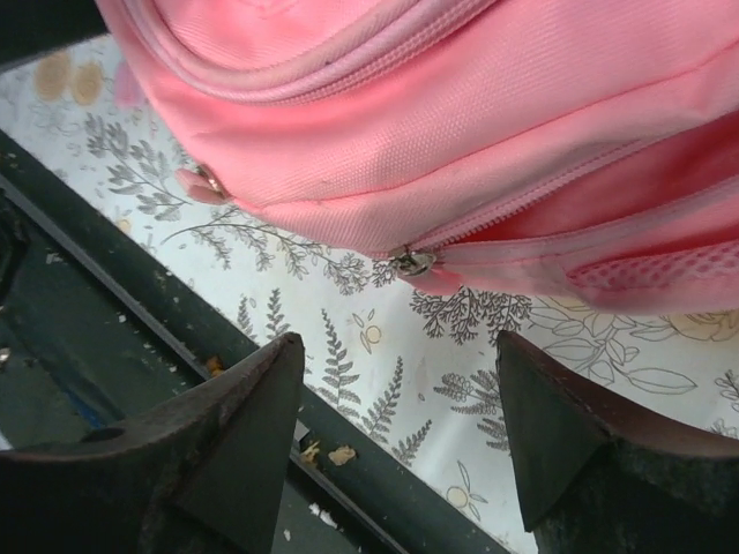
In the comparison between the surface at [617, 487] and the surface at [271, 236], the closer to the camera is the surface at [617, 487].
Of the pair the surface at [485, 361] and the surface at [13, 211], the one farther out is the surface at [13, 211].
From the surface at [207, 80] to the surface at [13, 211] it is 29.8 cm.
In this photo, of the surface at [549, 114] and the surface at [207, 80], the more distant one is the surface at [207, 80].
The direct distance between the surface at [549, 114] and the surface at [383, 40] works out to 3.6 cm.
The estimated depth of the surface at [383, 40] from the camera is 10.1 cm.
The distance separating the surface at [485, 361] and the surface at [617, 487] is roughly 12.7 cm.
